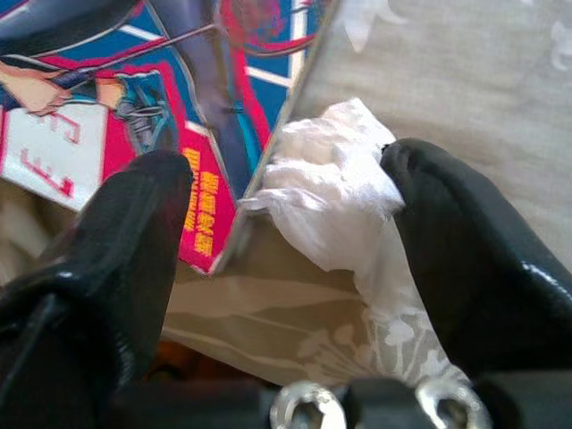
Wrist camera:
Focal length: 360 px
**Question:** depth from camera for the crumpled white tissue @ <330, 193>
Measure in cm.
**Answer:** 9.2

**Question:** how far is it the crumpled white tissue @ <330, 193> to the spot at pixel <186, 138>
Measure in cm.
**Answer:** 6.1

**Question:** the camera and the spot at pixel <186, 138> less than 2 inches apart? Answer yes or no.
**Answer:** no

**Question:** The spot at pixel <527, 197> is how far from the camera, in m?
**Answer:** 0.109

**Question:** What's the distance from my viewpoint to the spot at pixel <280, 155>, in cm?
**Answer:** 11.6

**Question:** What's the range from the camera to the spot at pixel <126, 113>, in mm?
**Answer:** 129

